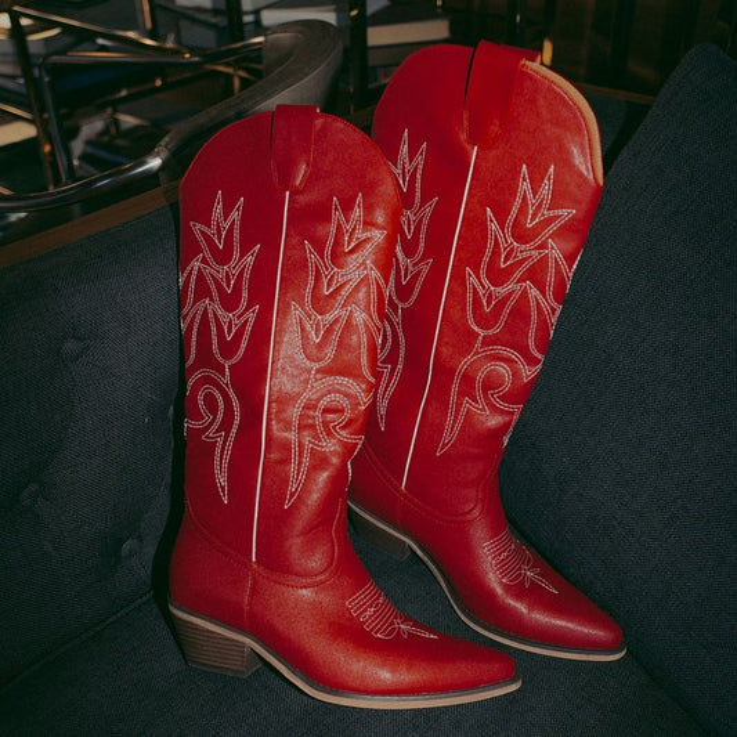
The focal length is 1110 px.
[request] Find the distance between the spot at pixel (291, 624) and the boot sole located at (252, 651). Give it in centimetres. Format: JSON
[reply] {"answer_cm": 5.0}
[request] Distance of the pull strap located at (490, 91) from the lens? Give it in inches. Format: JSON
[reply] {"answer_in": 28.2}
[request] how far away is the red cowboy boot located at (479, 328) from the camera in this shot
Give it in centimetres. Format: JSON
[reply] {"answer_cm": 77.1}
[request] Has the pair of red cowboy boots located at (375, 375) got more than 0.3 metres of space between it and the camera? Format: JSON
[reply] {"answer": true}
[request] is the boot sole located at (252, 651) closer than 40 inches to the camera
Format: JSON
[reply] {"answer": true}
